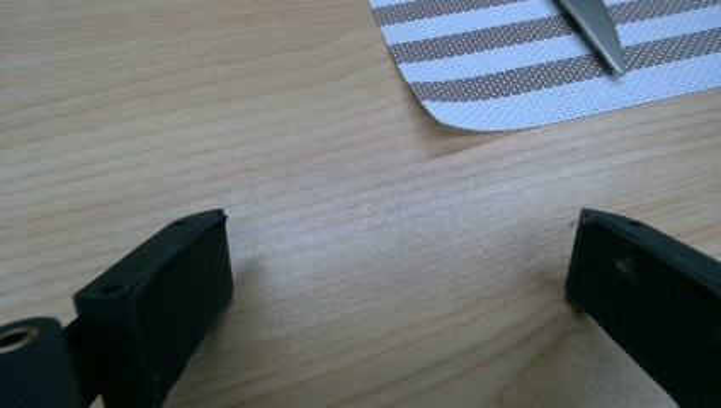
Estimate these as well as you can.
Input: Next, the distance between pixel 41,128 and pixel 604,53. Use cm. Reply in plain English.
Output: A straight line from pixel 41,128 to pixel 604,53 would be 20 centimetres long.
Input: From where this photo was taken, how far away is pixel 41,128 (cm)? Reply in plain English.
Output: The distance from the camera to pixel 41,128 is 12 centimetres.
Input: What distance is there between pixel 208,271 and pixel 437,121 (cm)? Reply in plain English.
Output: Pixel 437,121 lies at a distance from pixel 208,271 of about 8 centimetres.
